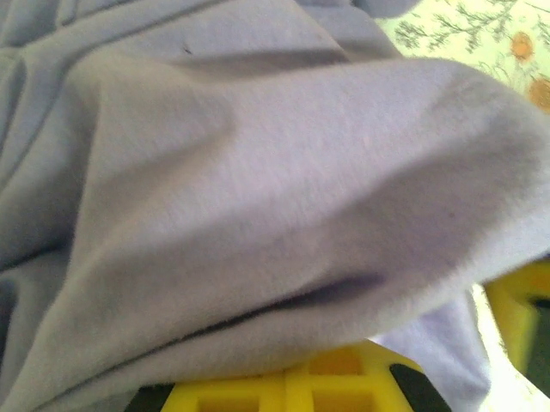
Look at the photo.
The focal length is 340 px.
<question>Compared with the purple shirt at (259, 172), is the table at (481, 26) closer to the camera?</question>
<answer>no</answer>
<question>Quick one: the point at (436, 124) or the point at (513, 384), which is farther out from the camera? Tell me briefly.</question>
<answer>Looks like the point at (513, 384).</answer>
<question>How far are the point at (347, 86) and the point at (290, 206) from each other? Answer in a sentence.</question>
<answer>The distance is about 31 mm.</answer>
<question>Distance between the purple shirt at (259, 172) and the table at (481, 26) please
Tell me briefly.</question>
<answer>Roughly 238 mm.</answer>
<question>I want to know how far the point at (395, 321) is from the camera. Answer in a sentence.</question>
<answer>I'd say 65 mm.</answer>
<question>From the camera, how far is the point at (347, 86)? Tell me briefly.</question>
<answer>About 76 mm from the camera.</answer>
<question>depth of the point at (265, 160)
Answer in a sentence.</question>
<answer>I'd estimate 71 mm.</answer>
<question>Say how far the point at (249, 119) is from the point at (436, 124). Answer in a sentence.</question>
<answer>They're about 42 mm apart.</answer>
